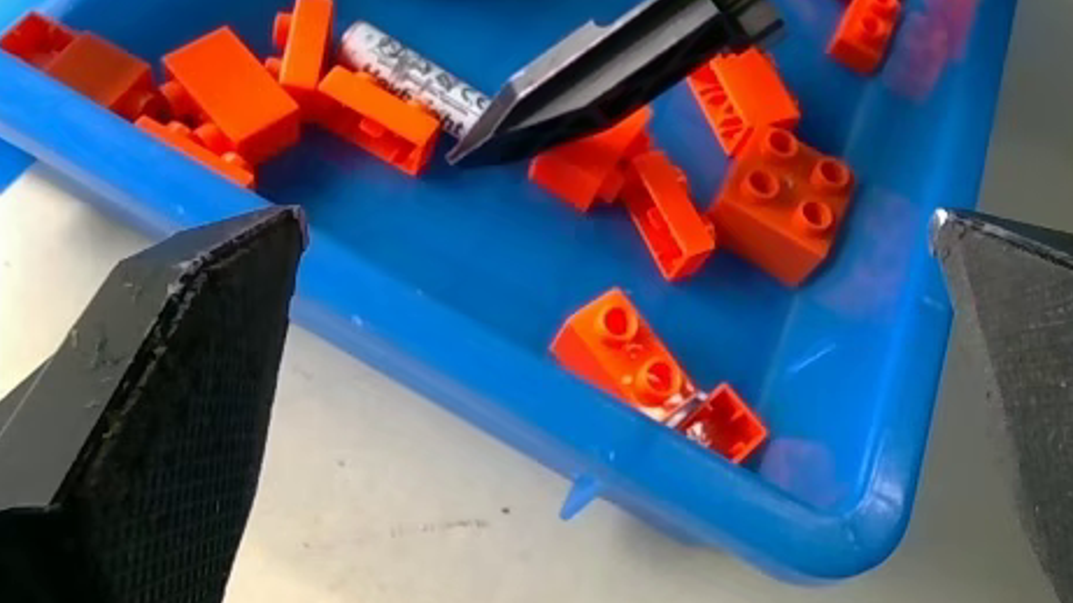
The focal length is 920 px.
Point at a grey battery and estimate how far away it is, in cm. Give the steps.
Pixel: (368, 50)
Edge pixels: (343, 32), (476, 119)
Span in pixels = √((476 − 343)² + (119 − 32)²) = 159 px
Physical span ≈ 4.0 cm
Depth = focal length × physical span ÷ span in pixels = 920 × 4.0 ÷ 159 = 23.1 cm
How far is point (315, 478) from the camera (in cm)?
19.0
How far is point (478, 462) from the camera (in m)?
0.199
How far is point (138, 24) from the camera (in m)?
0.229
